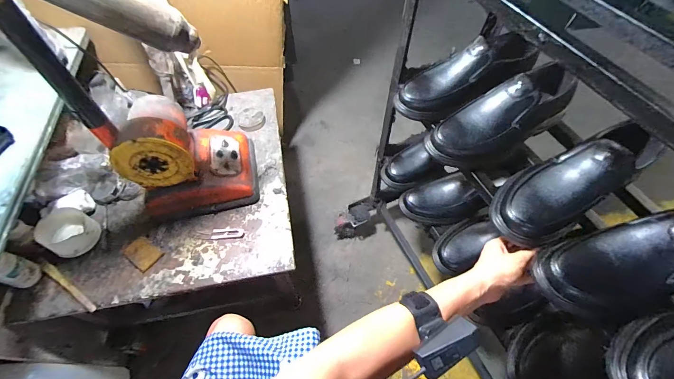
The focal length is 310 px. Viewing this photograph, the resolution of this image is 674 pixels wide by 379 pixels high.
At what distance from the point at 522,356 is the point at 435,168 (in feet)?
1.294

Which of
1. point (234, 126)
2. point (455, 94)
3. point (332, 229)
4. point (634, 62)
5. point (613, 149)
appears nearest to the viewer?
point (634, 62)

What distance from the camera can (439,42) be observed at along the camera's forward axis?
1.579 m

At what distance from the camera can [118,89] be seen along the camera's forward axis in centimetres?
85.5

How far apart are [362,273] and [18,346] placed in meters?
0.815

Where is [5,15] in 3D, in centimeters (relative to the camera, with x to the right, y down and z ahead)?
(-38.1, -20.0, 35.3)

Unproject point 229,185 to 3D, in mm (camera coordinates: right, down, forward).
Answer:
(-231, -9, 662)

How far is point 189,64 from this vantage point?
79.4 centimetres

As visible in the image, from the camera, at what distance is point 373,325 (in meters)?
0.339

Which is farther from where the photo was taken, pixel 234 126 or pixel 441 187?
pixel 234 126

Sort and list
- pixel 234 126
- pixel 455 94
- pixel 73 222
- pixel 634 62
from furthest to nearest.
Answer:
pixel 234 126
pixel 73 222
pixel 455 94
pixel 634 62

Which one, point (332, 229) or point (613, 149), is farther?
point (332, 229)

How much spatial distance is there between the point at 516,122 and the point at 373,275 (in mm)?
673

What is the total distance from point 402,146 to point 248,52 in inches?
21.00

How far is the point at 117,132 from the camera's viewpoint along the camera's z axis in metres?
0.530

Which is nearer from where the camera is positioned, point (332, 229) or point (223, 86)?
point (223, 86)

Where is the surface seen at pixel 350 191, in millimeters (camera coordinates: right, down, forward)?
(50, 8, 1180)

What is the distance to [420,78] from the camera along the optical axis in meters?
0.547

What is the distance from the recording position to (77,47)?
699mm

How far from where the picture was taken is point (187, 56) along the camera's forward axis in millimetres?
792

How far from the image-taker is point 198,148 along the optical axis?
685 mm

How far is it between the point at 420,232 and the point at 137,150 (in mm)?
881

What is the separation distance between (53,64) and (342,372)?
520mm
